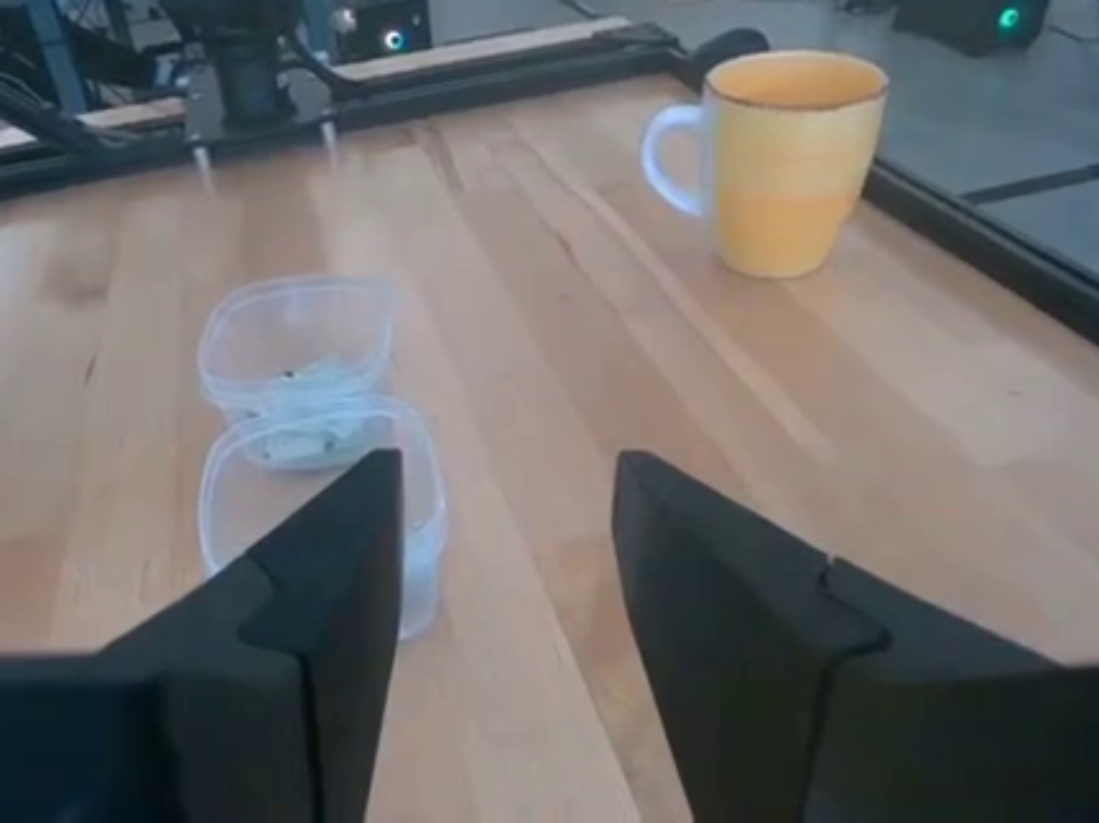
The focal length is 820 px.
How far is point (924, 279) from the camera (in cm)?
45.3
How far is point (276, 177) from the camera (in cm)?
67.2
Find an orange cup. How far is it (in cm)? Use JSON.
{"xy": [781, 123], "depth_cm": 40.5}
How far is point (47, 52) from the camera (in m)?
2.074
